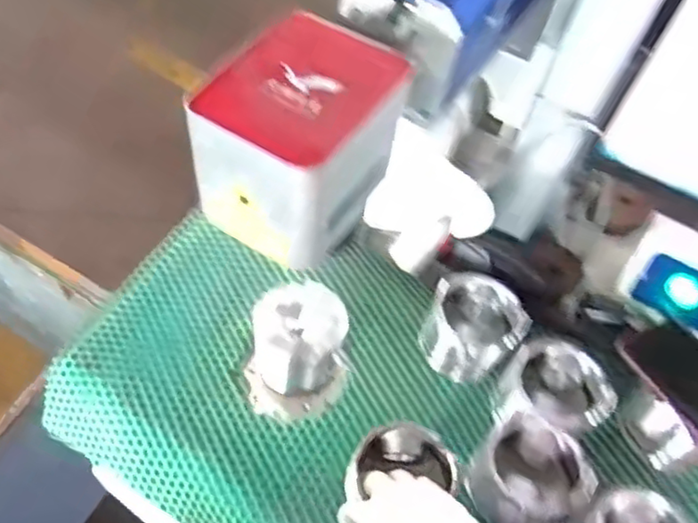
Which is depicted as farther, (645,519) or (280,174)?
(645,519)

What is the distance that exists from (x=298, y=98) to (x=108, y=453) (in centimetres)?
48.7

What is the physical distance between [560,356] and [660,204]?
0.976ft

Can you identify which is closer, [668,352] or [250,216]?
[250,216]

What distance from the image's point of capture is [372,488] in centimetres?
54.7

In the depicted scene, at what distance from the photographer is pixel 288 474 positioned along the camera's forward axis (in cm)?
65.6

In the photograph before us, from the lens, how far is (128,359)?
0.707m

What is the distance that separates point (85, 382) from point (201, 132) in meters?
0.432

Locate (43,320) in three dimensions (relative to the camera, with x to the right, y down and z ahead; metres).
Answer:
(-0.539, 0.103, 1.056)

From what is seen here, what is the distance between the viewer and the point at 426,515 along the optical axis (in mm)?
529

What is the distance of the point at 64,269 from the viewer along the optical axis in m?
0.945

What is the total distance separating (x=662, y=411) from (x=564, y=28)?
1.269ft

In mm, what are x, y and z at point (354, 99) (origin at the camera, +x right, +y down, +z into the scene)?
(0, -97, 402)

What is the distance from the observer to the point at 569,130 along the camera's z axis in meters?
0.671

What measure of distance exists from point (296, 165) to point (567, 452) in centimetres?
43.3

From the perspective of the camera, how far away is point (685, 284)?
0.829 metres

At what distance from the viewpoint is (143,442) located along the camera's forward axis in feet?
2.199

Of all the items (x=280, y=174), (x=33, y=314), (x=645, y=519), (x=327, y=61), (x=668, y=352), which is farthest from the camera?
(x=33, y=314)

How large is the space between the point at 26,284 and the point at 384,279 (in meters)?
0.652

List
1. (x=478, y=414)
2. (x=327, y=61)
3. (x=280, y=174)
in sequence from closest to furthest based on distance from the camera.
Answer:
(x=280, y=174) → (x=327, y=61) → (x=478, y=414)

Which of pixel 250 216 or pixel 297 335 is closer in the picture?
pixel 250 216

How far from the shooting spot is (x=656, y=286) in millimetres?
835

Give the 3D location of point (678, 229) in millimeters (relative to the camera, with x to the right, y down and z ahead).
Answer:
(406, -36, 895)
